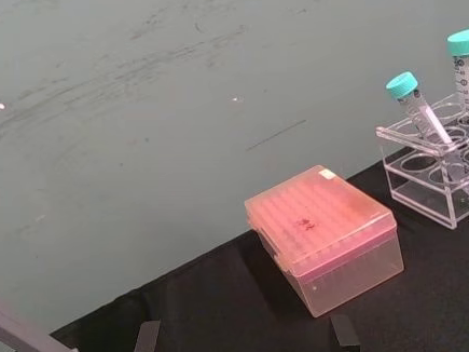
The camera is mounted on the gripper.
Could a parallel gripper set to 20cm close around the box?

Yes.

Depth estimate for the box, please. Report lengths in cm.

Roughly 30.0cm from the viewpoint.

